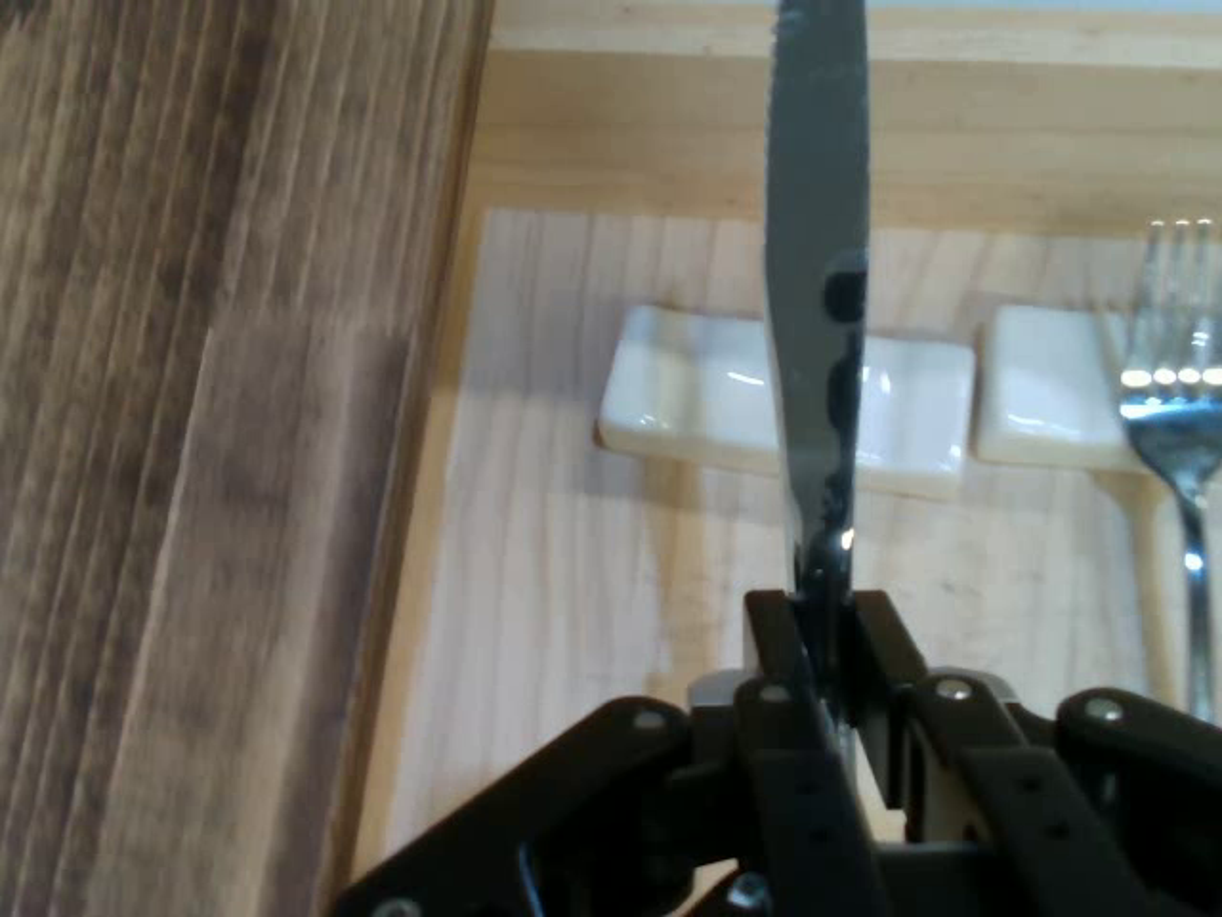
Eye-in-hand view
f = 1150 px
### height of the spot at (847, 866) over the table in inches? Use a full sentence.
Relative to the table, the height of the spot at (847, 866) is 5.0 in.

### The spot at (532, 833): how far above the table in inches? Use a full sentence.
Measured up from the table, the spot at (532, 833) is at 4.6 in.

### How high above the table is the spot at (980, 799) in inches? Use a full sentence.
Relative to the table, the height of the spot at (980, 799) is 4.6 in.

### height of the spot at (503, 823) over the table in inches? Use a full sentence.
Relative to the table, the height of the spot at (503, 823) is 4.5 in.

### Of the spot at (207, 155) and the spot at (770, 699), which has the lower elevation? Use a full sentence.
Of the spot at (207, 155) and the spot at (770, 699), the spot at (207, 155) is lower.

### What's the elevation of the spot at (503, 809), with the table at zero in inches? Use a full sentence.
Measured up from the table, the spot at (503, 809) is at 4.4 in.

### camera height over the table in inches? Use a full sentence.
The lens's height over the table is 9.1 in.

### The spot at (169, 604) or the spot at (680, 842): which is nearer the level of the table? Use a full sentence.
Of the spot at (169, 604) and the spot at (680, 842), the spot at (169, 604) is lower.

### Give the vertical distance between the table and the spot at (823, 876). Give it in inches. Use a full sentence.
Relative to the table, the height of the spot at (823, 876) is 5.0 in.

